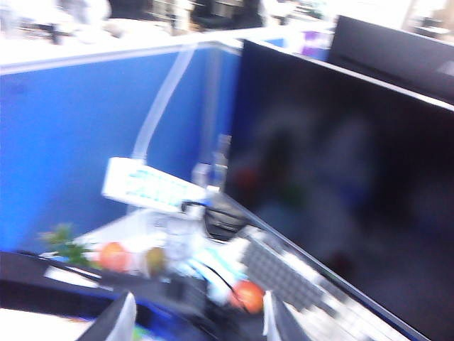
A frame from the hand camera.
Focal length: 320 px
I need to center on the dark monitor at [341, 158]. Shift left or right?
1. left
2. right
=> 2
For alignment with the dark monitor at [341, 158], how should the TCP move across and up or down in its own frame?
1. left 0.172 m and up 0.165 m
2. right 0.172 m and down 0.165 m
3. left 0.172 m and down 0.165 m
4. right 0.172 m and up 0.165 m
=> 2
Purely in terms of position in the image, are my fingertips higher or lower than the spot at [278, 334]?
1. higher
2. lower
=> 1
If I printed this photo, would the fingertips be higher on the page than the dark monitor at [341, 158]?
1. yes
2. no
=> 2
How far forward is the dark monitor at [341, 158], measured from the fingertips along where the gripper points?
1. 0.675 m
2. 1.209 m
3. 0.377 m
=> 3
